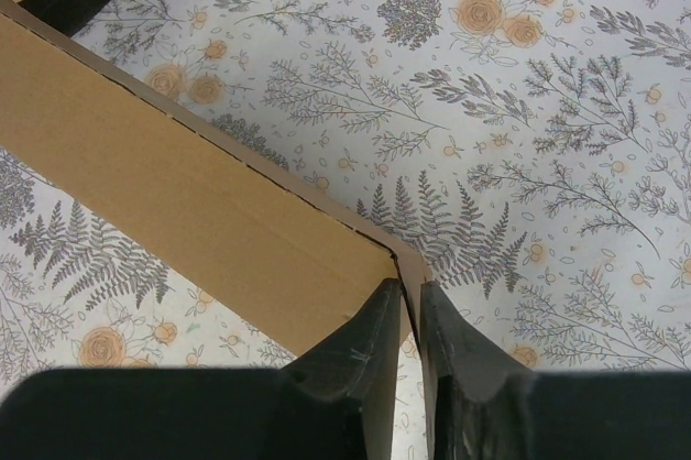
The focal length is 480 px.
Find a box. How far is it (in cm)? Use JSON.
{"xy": [285, 254], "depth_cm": 20.0}
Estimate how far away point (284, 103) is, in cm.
41.4
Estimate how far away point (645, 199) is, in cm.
37.2
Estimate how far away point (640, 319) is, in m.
0.356
